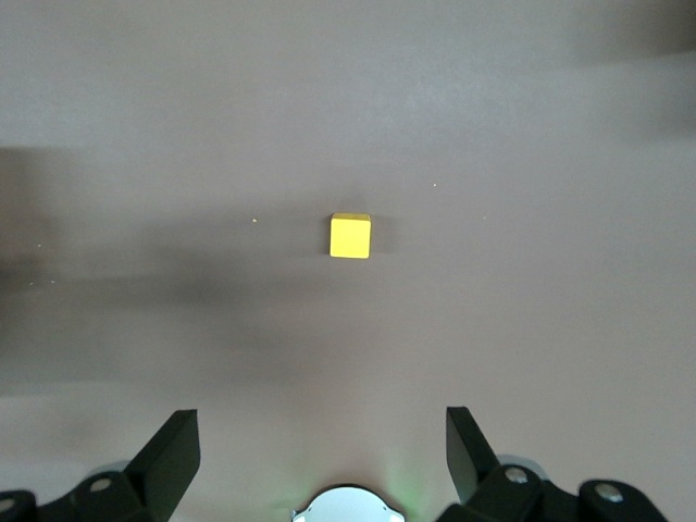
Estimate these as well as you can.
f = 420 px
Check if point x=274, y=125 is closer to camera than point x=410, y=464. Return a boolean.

true

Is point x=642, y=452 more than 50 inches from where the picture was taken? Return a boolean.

false

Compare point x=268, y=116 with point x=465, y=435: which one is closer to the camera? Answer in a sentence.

That would be point x=465, y=435.

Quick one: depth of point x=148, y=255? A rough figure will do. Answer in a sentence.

Its depth is about 23 inches.

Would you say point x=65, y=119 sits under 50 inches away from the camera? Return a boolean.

true

